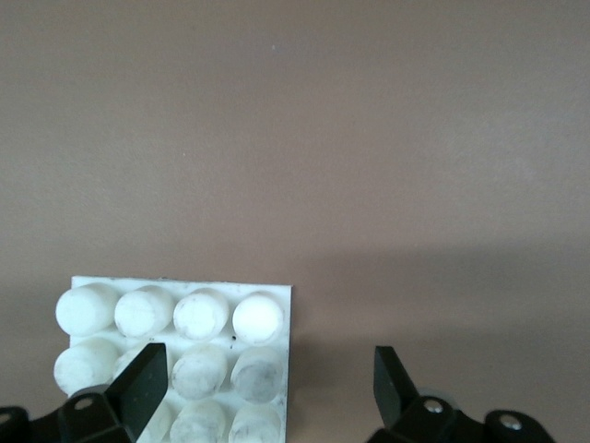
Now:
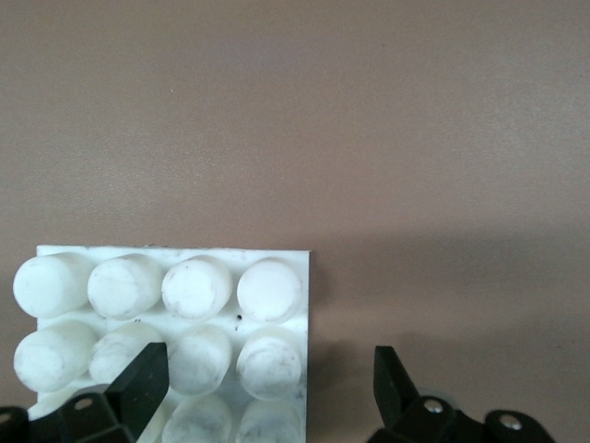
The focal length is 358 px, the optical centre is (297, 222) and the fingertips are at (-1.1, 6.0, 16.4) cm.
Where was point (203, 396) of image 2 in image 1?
[203, 401]
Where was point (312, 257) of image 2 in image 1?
[294, 290]
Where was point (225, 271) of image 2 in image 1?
[224, 302]
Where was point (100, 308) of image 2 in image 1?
[125, 330]
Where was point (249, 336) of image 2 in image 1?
[241, 354]
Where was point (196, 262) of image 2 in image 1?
[201, 295]
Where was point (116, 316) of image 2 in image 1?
[137, 336]
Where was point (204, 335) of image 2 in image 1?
[206, 352]
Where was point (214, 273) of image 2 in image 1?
[215, 304]
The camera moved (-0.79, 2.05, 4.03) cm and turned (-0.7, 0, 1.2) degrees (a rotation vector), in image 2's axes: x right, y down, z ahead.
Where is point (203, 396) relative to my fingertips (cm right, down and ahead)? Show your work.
Match in image 1: (203, 401)
Lens distortion: small
Corrected for the turn = (203, 401) rotated by (0.7, 0, -1.2) degrees = (207, 397)
Disparity in x = 207 - 203 = 4 px, too small to triangulate
Estimated depth: about 16.4 cm
Right of the camera = (x - centre x) * depth / focal length = (203 - 297) * 16.4 / 358 = -4.3 cm
Down from the camera = (y - centre y) * depth / focal length = (396 - 222) * 16.4 / 358 = 8.0 cm
From the fingertips = (right, down, depth) - fingertips = (-4.3, 8.0, 16.4) - (-1.1, 6.0, 16.4) = (-3.2, 2.0, 0.0) cm
Between the fingers? no
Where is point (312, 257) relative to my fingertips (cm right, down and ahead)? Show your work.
Match in image 1: (294, 290)
Lens distortion: small
Corrected for the turn = (294, 290) rotated by (0.7, 0, -1.2) degrees = (295, 286)
Disparity in y = 286 - 257 = 29 px
Pixels from centre = 286 - 222 = 64 px
Depth = (focal length * move down - pixels from centre * move ahead) / disparity = (358 * 2.05 - 64 * 4.03) / 29 = (733.9 - 257.92) / 29 = 475.98 / 29 = 16.4 cm
Right of the camera = (x - centre x) * depth / focal length = (312 - 297) * 16.4 / 358 = 0.7 cm
Down from the camera = (y - centre y) * depth / focal length = (257 - 222) * 16.4 / 358 = 1.6 cm
From the fingertips = (right, down, depth) - fingertips = (0.7, 1.6, 16.4) - (-1.1, 6.0, 16.4) = (1.8, -4.4, 0.0) cm
Between the fingers? no
